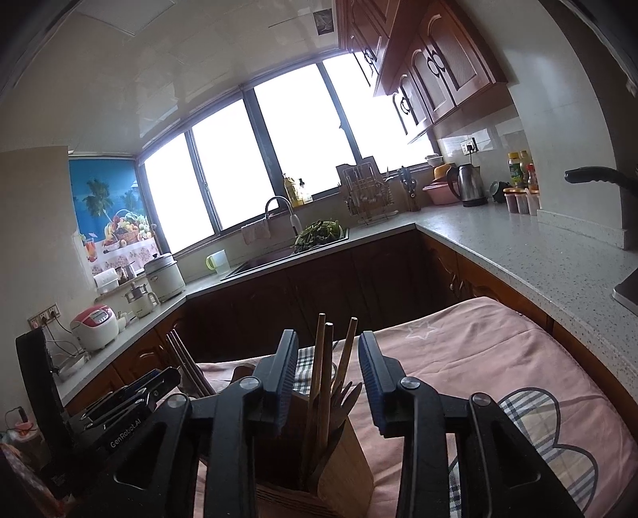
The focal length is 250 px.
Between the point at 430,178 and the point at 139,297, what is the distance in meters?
2.090

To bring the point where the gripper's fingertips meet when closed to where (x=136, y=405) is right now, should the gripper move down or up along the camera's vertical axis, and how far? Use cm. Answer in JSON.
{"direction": "down", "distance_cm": 5.2}

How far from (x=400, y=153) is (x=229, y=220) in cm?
154.3

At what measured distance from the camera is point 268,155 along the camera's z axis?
5.929 feet

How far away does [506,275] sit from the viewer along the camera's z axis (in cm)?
40.2

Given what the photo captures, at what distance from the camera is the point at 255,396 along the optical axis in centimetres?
7.4

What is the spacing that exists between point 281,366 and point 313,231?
1411 millimetres

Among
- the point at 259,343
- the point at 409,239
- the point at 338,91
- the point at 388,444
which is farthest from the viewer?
the point at 338,91

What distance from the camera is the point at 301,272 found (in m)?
1.276

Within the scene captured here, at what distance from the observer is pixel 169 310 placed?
123.3 cm

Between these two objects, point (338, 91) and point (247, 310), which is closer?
point (247, 310)

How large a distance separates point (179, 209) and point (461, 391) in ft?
8.161

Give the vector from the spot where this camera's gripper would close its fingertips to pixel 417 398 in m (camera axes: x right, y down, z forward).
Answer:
(0.029, 0.004, -0.061)

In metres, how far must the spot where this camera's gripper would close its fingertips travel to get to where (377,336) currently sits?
0.362

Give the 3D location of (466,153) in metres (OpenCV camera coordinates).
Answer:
(0.908, -0.764, 1.238)

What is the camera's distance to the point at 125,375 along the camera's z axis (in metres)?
0.789

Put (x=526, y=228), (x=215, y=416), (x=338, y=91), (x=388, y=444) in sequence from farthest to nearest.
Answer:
(x=338, y=91)
(x=526, y=228)
(x=388, y=444)
(x=215, y=416)

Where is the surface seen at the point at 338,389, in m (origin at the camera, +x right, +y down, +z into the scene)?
(0.009, 0.070, 0.137)

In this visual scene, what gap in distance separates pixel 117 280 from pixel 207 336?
848 millimetres

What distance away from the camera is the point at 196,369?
0.210 meters

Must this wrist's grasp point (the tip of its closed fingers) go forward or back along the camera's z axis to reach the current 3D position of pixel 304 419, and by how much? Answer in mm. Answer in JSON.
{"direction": "forward", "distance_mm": 37}

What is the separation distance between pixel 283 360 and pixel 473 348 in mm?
354

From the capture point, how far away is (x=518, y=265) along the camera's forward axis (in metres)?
0.397

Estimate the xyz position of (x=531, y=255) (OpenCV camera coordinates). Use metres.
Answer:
(0.465, -0.041, 0.405)

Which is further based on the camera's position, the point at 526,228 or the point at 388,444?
the point at 526,228

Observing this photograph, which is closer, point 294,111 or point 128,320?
point 128,320

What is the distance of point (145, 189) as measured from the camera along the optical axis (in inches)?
75.12
